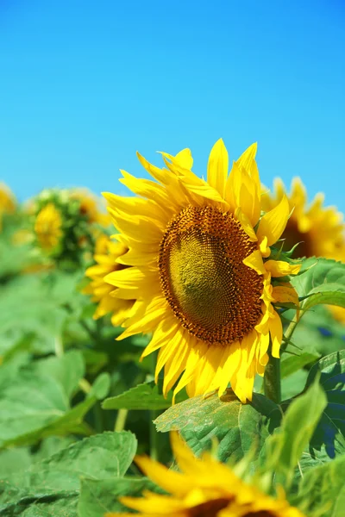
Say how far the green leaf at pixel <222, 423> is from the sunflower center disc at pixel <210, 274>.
Around 16 cm

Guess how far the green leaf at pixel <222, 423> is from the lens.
Around 82 cm

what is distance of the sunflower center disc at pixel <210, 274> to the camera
Around 91 cm

